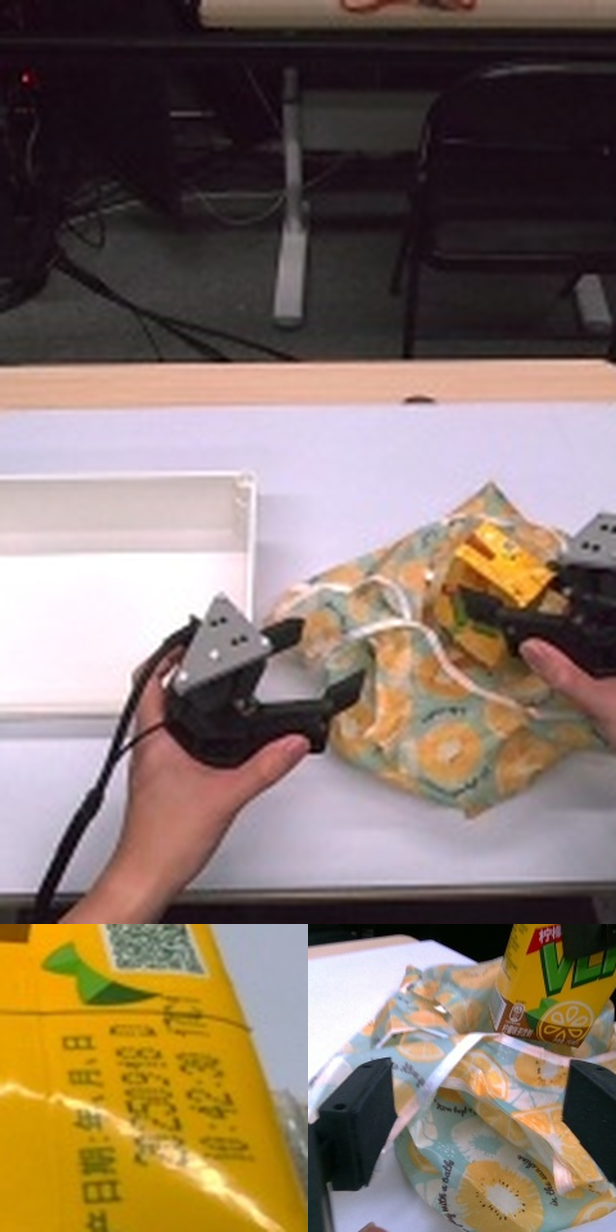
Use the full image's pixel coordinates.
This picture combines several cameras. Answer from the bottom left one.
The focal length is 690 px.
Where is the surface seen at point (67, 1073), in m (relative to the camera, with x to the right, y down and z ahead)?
(-0.010, -0.001, 0.076)

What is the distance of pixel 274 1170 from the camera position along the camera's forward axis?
0.239 ft

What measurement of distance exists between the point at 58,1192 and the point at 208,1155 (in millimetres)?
16

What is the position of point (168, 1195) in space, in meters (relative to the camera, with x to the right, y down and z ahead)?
(0.001, 0.011, 0.068)

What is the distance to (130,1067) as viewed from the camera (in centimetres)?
7.8

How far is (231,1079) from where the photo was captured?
0.259 feet

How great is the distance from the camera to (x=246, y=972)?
38.5 centimetres

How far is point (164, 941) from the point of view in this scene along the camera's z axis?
92 millimetres

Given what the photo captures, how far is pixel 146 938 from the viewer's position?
3.63 inches

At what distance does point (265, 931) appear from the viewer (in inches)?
16.24

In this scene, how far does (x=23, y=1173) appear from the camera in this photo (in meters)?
0.067

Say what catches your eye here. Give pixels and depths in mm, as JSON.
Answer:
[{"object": "yellow lemon-tea carton", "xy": [48, 1136], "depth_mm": 70}]
